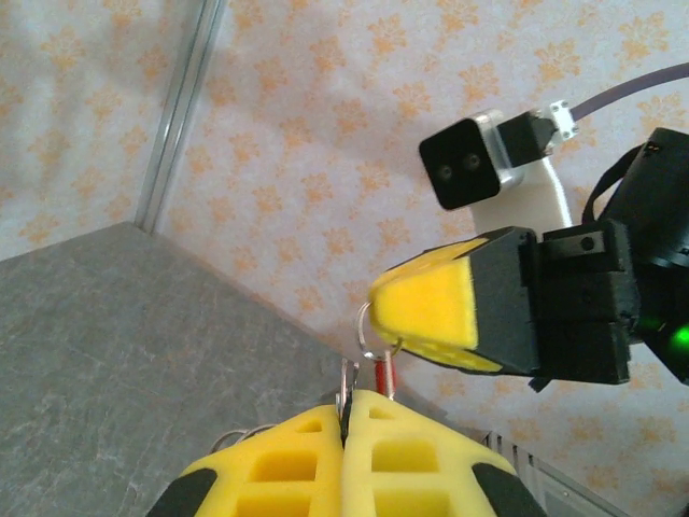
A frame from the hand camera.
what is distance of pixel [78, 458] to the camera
405 millimeters
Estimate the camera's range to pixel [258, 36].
647 millimeters
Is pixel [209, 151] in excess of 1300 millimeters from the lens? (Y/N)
N
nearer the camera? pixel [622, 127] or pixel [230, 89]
pixel [622, 127]
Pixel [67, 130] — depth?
556 millimeters
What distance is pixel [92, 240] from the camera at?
683 millimeters
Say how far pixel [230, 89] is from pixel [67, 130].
249 millimeters
